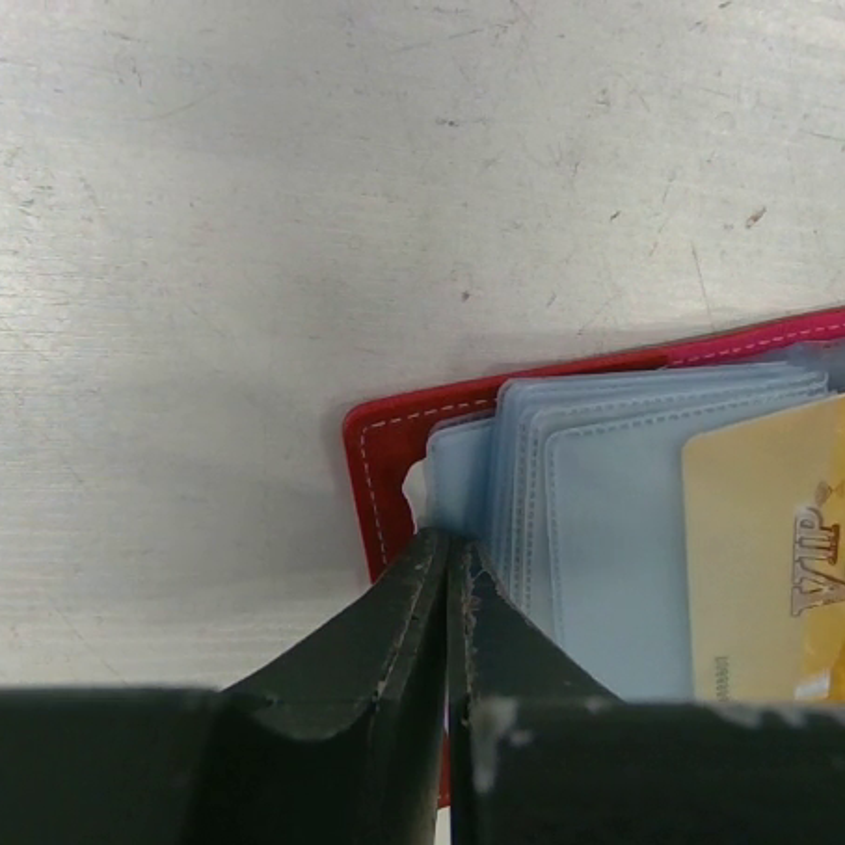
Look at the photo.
From the jaws, how far left or right is the yellow credit card (mm)?
Right by 72 mm
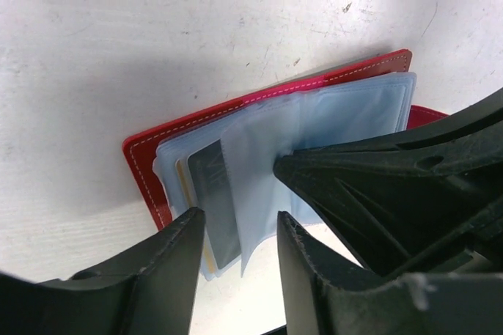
From the jaws, how far left or right is the grey vip card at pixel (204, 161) (mm)?
Left by 16 mm
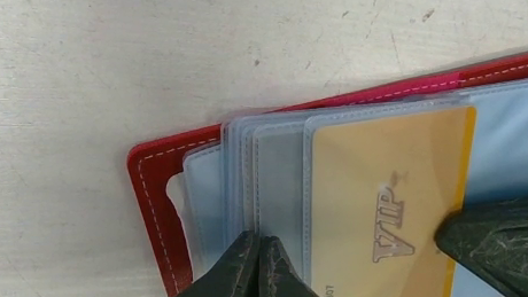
From the jaws, how far left or right is the yellow credit card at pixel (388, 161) (mm)?
Right by 39 mm
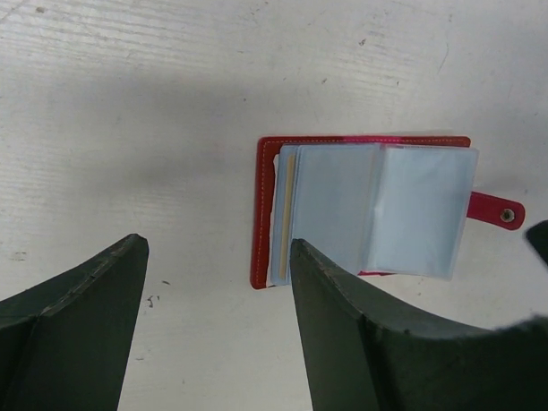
From the jaws, how far left or right is the red cover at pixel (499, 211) (mm)?
Right by 204 mm
